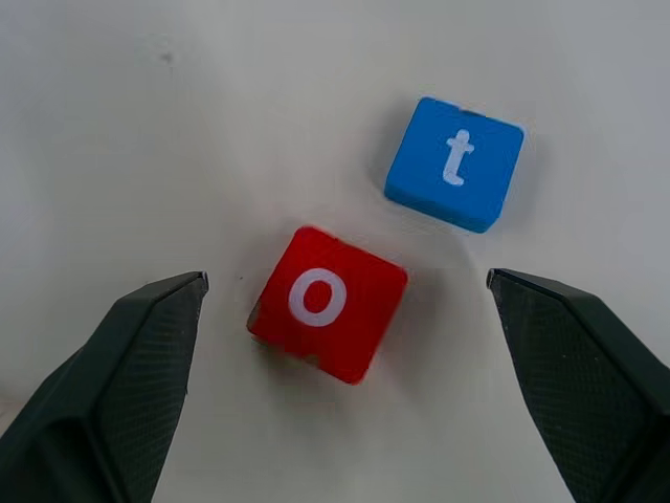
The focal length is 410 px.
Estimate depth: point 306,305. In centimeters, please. 10.3
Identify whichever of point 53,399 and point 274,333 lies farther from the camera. point 274,333
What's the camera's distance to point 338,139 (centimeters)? 13.2
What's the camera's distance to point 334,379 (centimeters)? 10.9
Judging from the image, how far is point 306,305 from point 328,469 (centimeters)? 4.2
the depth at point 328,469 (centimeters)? 10.4
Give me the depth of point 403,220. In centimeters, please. 12.3
